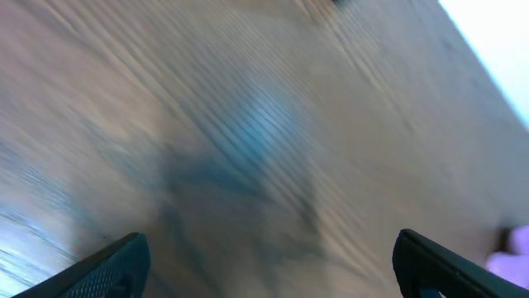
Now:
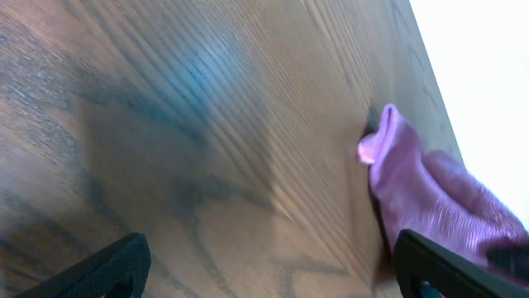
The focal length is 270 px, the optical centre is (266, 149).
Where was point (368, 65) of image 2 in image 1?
[426, 108]
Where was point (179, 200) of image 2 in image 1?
[261, 261]
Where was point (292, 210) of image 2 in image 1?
[366, 265]
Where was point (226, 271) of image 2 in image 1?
out of view
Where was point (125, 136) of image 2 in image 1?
[215, 208]
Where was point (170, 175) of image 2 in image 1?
[252, 238]
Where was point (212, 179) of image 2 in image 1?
[287, 239]
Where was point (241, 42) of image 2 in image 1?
[301, 112]
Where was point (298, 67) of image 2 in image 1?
[355, 123]
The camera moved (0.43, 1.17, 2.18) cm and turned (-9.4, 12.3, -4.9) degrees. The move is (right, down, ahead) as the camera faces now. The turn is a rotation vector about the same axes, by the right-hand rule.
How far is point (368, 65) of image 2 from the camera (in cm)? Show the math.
Match in image 1: (426, 108)
Lens distortion: small
Corrected for the turn = (426, 108) rotated by (9.4, -12.3, 4.9) degrees = (364, 78)
Disparity in y = 78 - 65 = 13 px
Pixels from centre = 78 - 149 = -71 px
Depth = (focal length · move down - pixels from centre · move ahead) / disparity = (270 · 1.17 - (-71) · 2.18) / 13 = (315.9 - (-154.78)) / 13 = 470.68 / 13 = 36.2 cm
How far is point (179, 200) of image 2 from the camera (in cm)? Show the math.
Match in image 1: (261, 261)
Lens distortion: small
Corrected for the turn = (261, 261) rotated by (9.4, -12.3, 4.9) degrees = (196, 211)
Disparity in x = 196 - 179 = 17 px
Pixels from centre = 196 - 266 = -70 px
Depth = (focal length · move right - pixels from centre · move ahead) / disparity = (270 · 0.43 - (-70) · 2.18) / 17 = (116.1 - (-152.6)) / 17 = 268.7 / 17 = 15.8 cm
